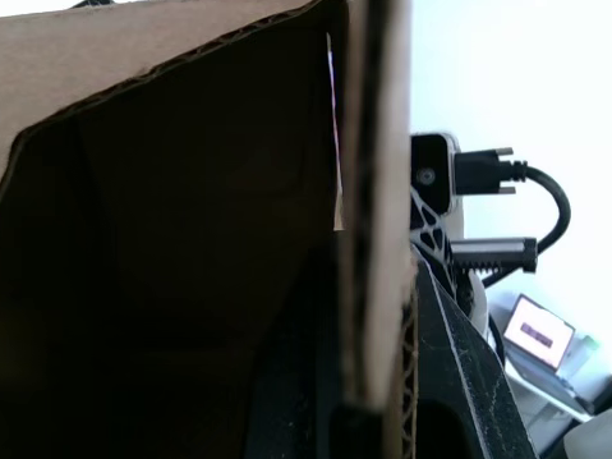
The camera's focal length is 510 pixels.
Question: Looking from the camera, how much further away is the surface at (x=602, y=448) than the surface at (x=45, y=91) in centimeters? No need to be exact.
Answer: 28cm.

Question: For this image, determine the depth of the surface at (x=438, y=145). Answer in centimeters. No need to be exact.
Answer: 24cm.

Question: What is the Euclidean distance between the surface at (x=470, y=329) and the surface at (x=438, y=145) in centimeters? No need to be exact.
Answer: 18cm.

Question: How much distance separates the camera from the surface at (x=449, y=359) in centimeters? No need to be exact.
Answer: 7cm.

